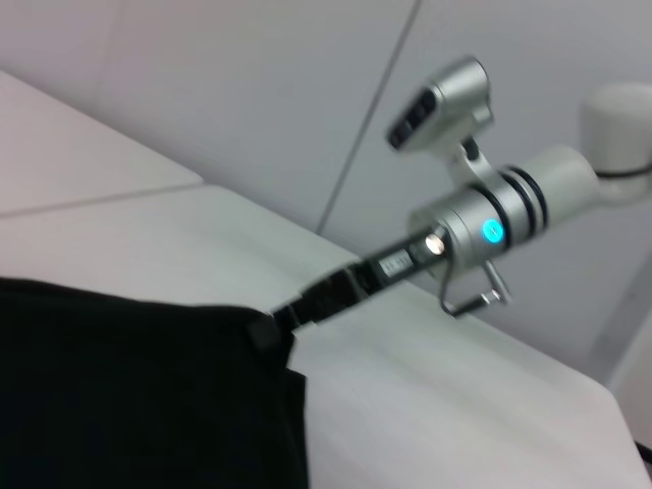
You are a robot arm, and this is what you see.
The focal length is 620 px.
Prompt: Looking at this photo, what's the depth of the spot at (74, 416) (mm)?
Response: Approximately 310 millimeters.

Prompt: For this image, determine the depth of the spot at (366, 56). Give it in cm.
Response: Approximately 79.1 centimeters.

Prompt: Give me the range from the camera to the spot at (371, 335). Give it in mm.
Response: Approximately 596 millimeters.

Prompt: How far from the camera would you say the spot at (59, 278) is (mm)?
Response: Approximately 449 millimeters.

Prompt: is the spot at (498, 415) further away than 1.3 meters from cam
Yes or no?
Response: No.

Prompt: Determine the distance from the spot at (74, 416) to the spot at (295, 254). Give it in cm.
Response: Approximately 43.2 centimeters.

